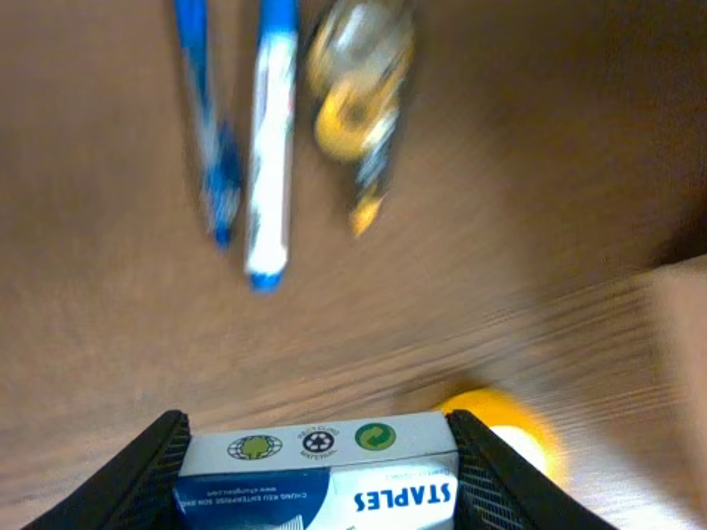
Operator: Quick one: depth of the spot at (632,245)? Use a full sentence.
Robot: The range from the camera to the spot at (632,245) is 21.9 centimeters.
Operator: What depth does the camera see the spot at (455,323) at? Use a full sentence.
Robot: The spot at (455,323) is at a depth of 21.5 centimeters.
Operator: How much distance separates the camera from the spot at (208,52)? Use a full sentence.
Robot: The z-distance from the camera to the spot at (208,52) is 20.3 centimeters.
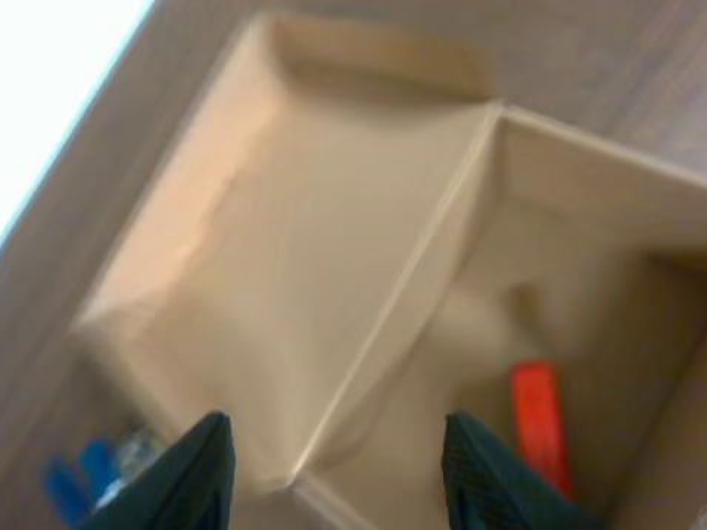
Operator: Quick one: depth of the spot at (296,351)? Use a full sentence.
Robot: The range from the camera to the spot at (296,351) is 23.1 centimeters.
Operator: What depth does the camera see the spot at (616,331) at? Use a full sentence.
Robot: The spot at (616,331) is at a depth of 27.4 centimeters.
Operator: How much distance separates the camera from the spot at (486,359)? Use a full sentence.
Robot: The z-distance from the camera to the spot at (486,359) is 29.3 centimeters.
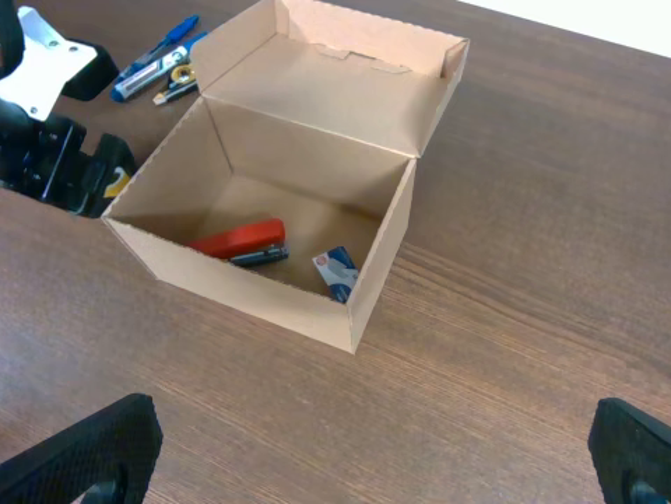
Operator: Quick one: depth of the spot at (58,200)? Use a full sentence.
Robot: The range from the camera to the spot at (58,200) is 36.0 centimeters.
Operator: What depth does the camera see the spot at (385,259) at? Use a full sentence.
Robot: The spot at (385,259) is at a depth of 36.4 centimeters.
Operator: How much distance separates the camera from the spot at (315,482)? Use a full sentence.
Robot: The z-distance from the camera to the spot at (315,482) is 33.2 centimeters.
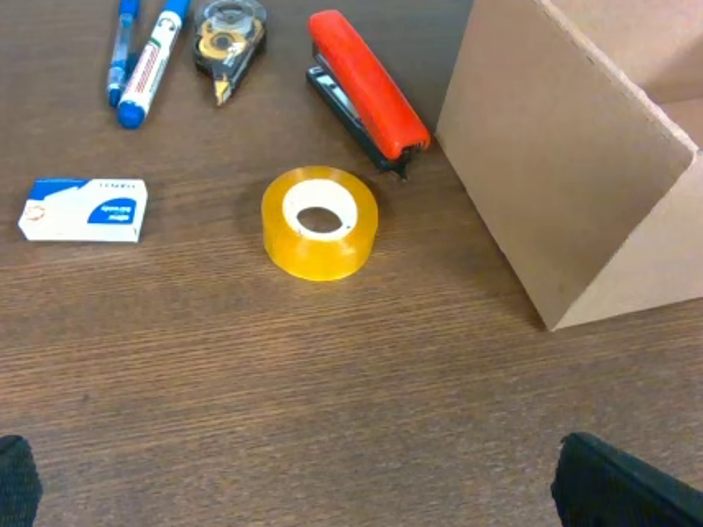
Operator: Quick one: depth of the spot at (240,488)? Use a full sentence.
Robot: The range from the camera to the spot at (240,488) is 18.8 centimeters.
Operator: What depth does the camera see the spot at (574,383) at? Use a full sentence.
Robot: The spot at (574,383) is at a depth of 22.9 centimeters.
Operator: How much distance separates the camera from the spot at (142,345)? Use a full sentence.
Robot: The z-distance from the camera to the spot at (142,345) is 21.5 centimeters.
